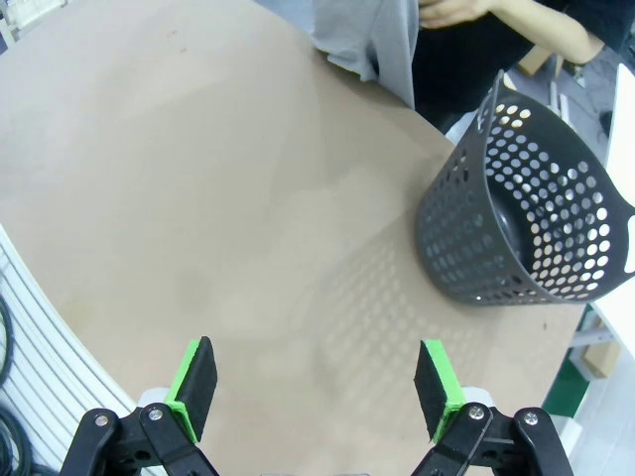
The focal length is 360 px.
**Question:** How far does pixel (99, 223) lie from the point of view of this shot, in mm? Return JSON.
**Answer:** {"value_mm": 413}

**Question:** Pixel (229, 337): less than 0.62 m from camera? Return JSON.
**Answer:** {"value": true}

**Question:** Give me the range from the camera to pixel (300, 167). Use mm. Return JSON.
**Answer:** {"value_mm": 490}

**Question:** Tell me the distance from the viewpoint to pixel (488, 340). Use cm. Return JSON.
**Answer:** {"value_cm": 47.4}

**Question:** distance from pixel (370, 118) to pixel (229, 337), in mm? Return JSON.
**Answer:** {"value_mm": 386}

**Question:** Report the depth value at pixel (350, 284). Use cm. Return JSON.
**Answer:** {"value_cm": 45.8}

